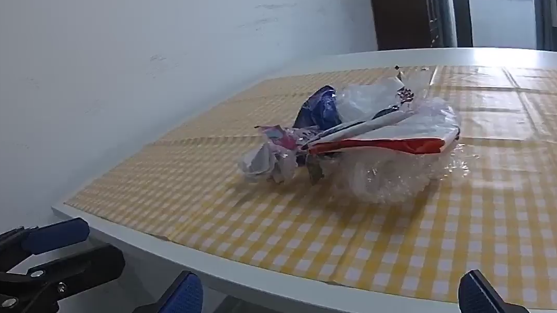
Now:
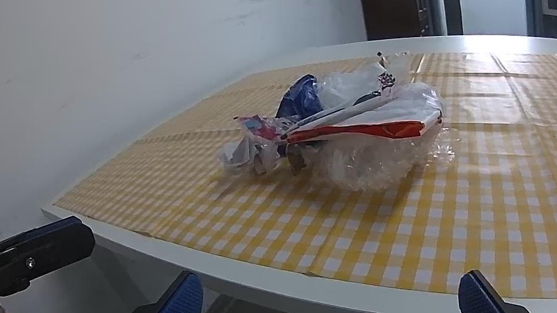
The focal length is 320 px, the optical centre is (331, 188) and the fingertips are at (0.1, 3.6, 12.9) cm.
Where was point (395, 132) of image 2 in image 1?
[416, 148]
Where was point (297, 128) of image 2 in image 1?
[317, 139]
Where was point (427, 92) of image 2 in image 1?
[444, 109]
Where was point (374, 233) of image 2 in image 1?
[393, 244]
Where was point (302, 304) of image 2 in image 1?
[321, 312]
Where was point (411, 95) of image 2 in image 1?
[430, 111]
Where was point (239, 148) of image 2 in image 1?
[257, 156]
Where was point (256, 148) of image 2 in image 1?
[276, 157]
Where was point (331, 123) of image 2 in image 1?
[352, 136]
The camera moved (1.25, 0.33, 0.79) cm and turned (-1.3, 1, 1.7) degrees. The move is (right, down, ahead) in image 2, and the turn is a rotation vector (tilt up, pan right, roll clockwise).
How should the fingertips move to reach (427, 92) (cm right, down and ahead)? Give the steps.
Same point in image 1: (444, 109)
Lens distortion: small
With the camera's turn undone = (444, 109) rotated by (1.3, -1, -1.7) degrees = (436, 99)
Parallax in x = 436 − 427 = 9 px, too small to triangulate
Depth by eye ≈ 28.7 cm
Right of the camera ≈ 9.2 cm
Down from the camera ≈ -9.2 cm
From the fingertips = (right, down, depth) − fingertips = (9.2, -9.2, 28.7) − (0.1, 3.6, 12.9) = (9.1, -12.8, 15.8) cm
Between the fingers? no
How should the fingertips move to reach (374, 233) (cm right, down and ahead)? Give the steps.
Same point in image 1: (393, 244)
Lens distortion: small
With the camera's turn undone = (393, 244) rotated by (1.3, -1, -1.7) degrees = (389, 235)
Parallax in x = 389 − 374 = 15 px
Pixels from centre = 389 − 331 = 58 px
Depth = (focal length × move right − pixels from centre × move ahead) ÷ parallax = (320 × 1.25 − 58 × 0.79) ÷ 15 = (400 − 45.82) ÷ 15 = 354.18 ÷ 15 = 23.6 cm
Right of the camera = (x − centre x) × depth ÷ focal length = (374 − 331) × 23.6 ÷ 320 = 3.2 cm
Down from the camera = (y − centre y) × depth ÷ focal length = (233 − 188) × 23.6 ÷ 320 = 3.3 cm
From the fingertips = (right, down, depth) − fingertips = (3.2, 3.3, 23.6) − (0.1, 3.6, 12.9) = (3.1, -0.3, 10.7) cm
Between the fingers? no
